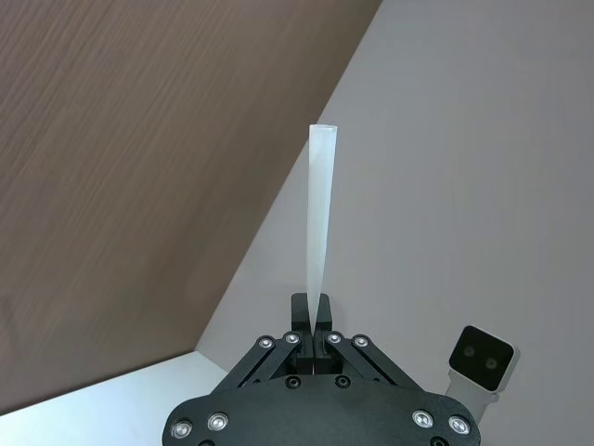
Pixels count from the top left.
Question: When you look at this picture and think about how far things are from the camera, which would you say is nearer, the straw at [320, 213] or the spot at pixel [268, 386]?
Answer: the spot at pixel [268, 386]

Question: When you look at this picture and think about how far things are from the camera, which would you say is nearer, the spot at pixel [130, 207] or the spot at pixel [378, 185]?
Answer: the spot at pixel [130, 207]

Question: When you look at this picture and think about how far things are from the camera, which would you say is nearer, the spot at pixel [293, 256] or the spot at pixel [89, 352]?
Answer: the spot at pixel [89, 352]

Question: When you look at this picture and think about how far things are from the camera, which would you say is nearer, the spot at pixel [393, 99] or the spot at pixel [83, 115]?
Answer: the spot at pixel [83, 115]

